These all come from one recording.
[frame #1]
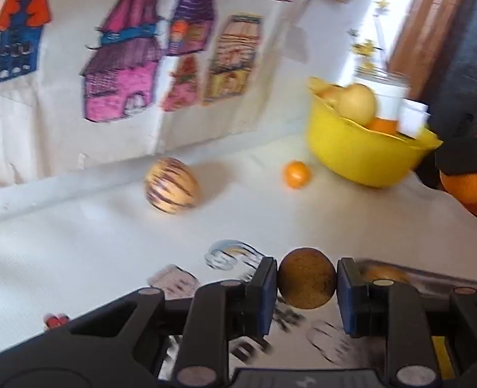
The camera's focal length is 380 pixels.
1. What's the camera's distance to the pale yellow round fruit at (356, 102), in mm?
~432 mm.
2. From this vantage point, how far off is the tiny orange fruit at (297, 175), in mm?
~456 mm.
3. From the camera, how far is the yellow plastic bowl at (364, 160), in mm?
~474 mm.
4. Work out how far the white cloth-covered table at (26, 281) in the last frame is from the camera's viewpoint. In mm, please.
~241 mm.
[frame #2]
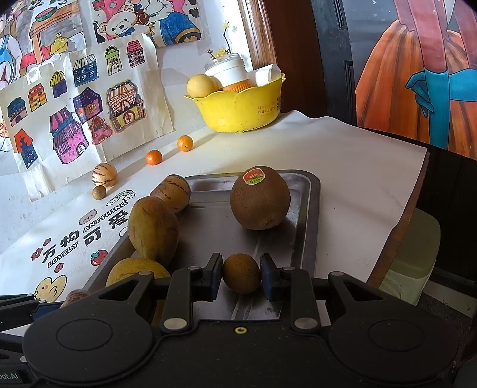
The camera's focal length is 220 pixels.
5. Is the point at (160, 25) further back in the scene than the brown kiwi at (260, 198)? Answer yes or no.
Yes.
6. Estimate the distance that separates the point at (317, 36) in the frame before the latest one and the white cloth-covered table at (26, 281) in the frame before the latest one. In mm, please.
~479 mm.
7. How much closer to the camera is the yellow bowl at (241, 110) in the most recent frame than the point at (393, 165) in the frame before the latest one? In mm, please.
84 mm.
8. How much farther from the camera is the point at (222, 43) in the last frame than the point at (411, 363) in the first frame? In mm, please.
392 mm.
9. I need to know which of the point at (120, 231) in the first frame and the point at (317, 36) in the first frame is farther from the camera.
The point at (317, 36) in the first frame.
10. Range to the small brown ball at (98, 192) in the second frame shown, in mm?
~339 mm.
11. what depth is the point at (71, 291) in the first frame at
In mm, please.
~251 mm.
